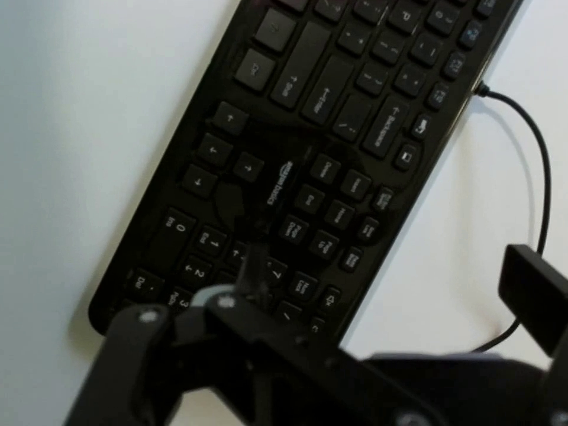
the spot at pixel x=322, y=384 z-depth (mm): 78
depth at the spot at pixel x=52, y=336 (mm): 261
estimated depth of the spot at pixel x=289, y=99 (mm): 237
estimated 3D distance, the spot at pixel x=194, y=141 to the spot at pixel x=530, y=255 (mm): 174
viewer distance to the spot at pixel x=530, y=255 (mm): 141
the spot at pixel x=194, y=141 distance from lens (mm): 242
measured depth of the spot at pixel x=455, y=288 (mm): 280
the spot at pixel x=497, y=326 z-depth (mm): 286
